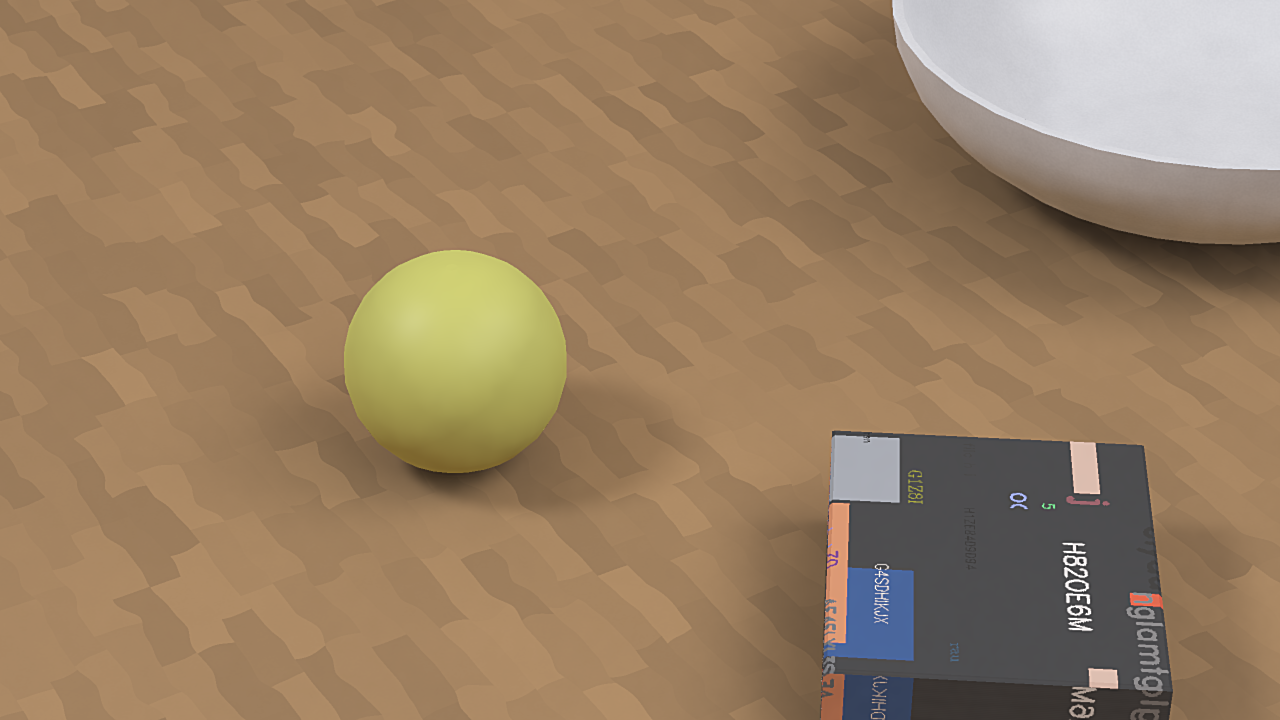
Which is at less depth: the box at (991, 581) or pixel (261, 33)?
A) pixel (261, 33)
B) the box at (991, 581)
B)
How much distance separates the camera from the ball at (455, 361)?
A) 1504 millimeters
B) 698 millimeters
B)
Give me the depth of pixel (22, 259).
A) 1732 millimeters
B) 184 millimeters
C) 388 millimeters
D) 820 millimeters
D)
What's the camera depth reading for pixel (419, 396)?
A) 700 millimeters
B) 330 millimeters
A)
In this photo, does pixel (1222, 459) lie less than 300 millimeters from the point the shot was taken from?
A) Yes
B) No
B)
